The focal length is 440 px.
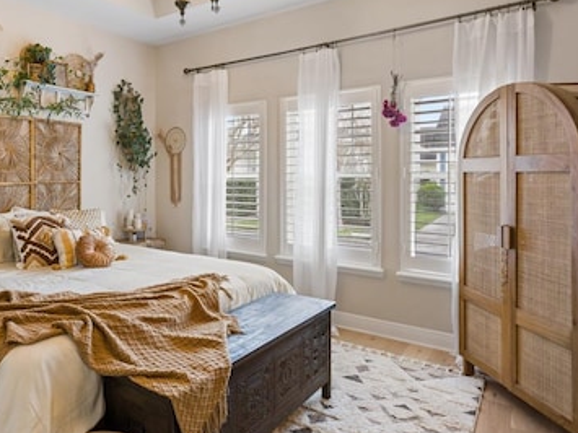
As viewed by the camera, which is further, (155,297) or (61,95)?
(61,95)

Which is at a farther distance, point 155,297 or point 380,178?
point 380,178

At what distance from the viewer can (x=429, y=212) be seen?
12.1 ft

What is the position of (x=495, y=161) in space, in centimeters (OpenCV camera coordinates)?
(117, -34, 289)

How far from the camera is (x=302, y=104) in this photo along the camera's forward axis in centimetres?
397

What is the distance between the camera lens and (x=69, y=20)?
3.76 meters

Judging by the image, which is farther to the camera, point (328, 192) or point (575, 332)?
point (328, 192)

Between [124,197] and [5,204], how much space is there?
1.36m

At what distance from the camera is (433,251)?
370 cm

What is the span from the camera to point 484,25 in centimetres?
331

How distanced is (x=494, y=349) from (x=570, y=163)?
119cm

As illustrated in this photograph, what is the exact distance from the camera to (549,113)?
8.27 ft

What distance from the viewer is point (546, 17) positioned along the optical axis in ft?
10.5

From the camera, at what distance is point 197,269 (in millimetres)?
2954

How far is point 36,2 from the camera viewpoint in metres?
3.39

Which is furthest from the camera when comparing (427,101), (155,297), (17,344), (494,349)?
(427,101)

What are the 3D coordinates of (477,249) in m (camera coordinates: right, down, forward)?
(1.13, 0.19, 3.11)

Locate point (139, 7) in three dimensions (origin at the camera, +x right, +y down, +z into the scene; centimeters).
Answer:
(-138, -193, 375)

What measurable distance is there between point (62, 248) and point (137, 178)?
1973mm

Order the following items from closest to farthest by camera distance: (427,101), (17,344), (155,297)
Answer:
(17,344) < (155,297) < (427,101)

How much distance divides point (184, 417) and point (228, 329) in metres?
0.63

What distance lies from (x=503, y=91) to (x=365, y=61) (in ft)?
4.24

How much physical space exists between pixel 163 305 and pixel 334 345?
6.21 feet
